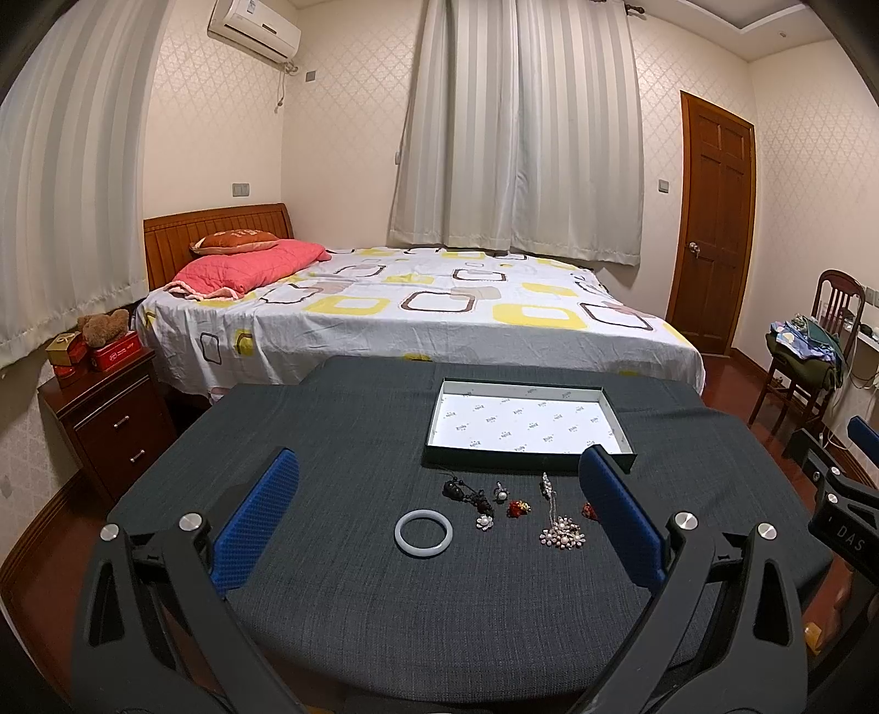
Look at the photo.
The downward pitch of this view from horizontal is 24°.
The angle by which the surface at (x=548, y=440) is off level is 1°.
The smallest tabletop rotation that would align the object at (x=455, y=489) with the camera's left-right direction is 53°.
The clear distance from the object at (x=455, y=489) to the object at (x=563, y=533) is 0.06 m.
